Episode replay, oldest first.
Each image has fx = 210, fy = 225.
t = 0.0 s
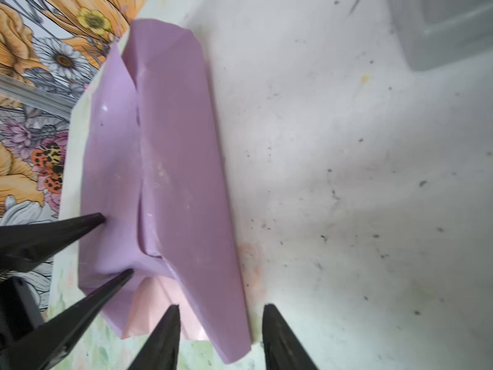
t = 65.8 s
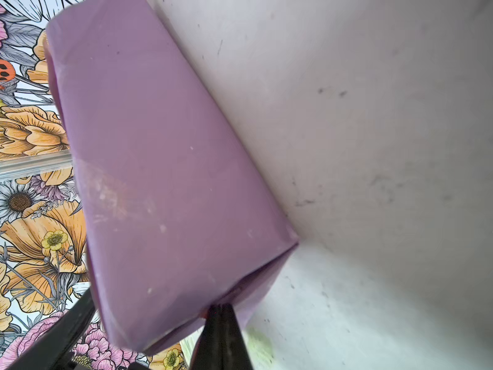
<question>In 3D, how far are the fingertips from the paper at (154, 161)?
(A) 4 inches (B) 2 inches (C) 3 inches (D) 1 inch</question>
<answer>(C)</answer>
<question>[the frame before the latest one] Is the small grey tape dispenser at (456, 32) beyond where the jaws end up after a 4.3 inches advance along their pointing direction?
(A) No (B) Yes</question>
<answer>(A)</answer>
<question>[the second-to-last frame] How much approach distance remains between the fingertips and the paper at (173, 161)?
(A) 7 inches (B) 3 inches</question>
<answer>(B)</answer>
